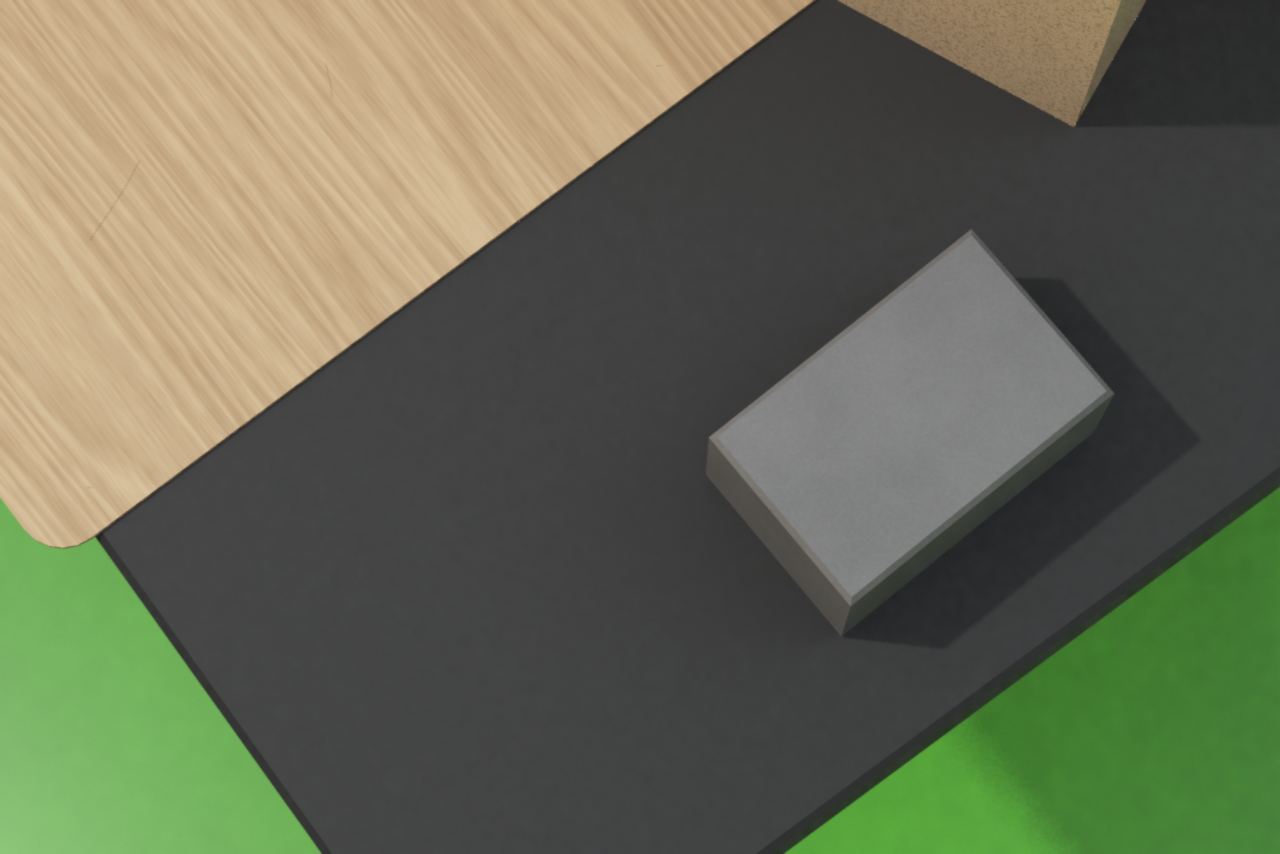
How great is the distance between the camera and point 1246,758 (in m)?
1.625

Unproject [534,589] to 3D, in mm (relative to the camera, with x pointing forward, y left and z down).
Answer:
(866, 25, 38)

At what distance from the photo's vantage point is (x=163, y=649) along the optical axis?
163.6 cm

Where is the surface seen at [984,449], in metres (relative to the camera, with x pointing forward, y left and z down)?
(0.832, -0.078, 0.005)

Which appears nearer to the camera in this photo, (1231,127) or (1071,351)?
(1071,351)

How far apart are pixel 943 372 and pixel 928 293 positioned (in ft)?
0.062

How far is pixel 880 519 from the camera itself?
828 millimetres

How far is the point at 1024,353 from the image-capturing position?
837 millimetres

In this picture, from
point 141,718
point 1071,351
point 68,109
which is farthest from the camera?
point 141,718

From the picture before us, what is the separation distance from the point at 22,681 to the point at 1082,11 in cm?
91.5

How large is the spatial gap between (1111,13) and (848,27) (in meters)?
0.099

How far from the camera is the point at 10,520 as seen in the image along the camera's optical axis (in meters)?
1.650

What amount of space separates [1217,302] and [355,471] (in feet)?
0.693

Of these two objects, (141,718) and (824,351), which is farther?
(141,718)

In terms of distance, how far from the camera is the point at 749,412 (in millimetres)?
834

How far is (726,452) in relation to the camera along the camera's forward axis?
2.730 ft

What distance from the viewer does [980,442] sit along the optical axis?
832 millimetres

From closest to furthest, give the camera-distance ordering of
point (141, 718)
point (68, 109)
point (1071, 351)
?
point (1071, 351) → point (68, 109) → point (141, 718)

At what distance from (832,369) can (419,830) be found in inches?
5.68

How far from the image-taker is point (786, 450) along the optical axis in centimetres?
83.2

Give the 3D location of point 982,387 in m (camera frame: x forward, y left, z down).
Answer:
(0.835, -0.078, -0.009)

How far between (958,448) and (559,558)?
102 mm
